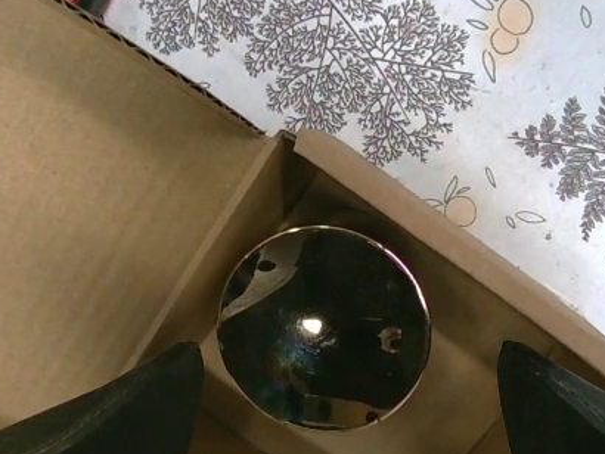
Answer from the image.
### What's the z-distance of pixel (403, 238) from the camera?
around 7.2 in

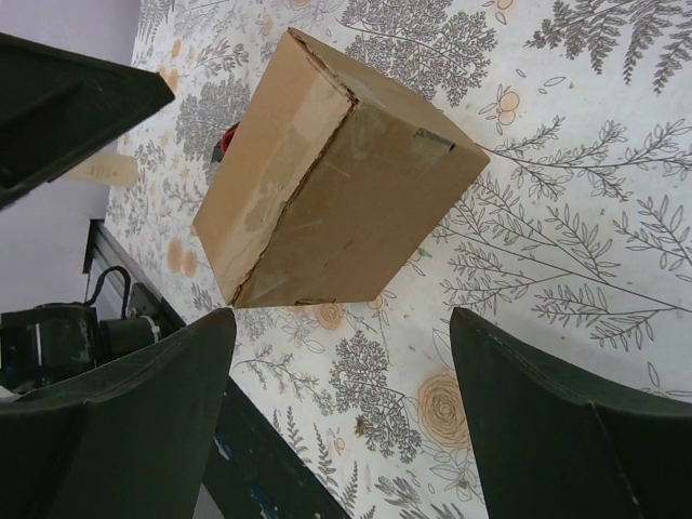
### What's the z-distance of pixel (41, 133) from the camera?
around 6.6 in

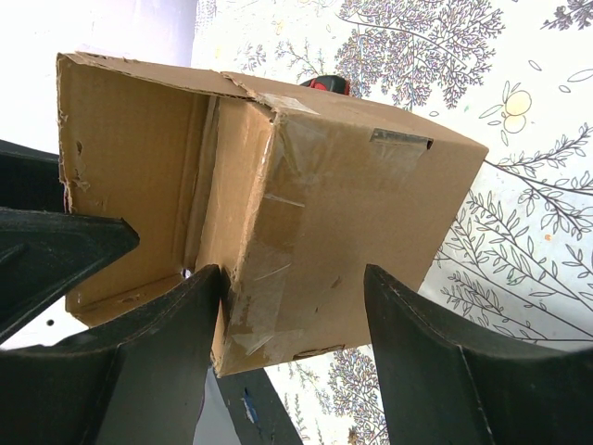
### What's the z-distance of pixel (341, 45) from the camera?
around 9.5 in

